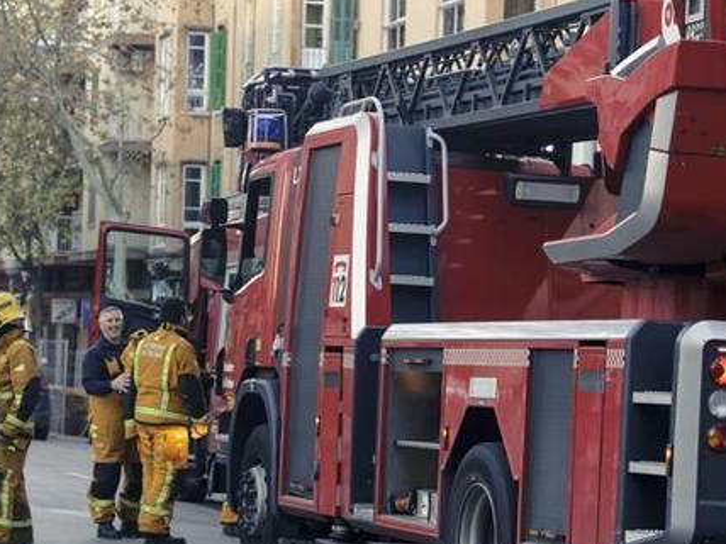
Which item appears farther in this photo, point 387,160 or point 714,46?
point 387,160

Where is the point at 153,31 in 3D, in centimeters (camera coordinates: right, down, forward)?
(-447, -515, 5170)

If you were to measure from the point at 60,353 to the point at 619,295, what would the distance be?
123ft

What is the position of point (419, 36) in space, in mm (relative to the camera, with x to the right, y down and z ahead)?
(837, -3482, 35919)

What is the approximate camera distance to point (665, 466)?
10.5 m

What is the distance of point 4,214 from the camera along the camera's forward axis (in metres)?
56.4

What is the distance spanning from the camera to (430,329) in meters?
13.1

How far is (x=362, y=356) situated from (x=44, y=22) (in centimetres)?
3090

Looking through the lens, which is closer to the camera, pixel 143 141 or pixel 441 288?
pixel 441 288

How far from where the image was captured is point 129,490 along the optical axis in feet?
61.1

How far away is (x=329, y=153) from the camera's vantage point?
1497 cm

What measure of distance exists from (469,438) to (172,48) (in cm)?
4014

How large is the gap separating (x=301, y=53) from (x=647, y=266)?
31.3 meters

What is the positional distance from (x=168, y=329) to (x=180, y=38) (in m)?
34.4

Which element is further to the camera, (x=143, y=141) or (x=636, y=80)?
(x=143, y=141)

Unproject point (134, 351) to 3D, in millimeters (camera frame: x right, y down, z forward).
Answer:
(-1662, 582, 17621)

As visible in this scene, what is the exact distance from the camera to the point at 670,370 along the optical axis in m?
10.6

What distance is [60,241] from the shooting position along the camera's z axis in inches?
2485

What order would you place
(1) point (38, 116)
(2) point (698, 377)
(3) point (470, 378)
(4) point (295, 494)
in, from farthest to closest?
(1) point (38, 116), (4) point (295, 494), (3) point (470, 378), (2) point (698, 377)

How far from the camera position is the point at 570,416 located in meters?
11.2

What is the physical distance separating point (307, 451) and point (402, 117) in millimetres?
2297

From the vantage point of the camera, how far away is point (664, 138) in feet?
35.9

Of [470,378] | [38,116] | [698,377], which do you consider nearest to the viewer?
[698,377]
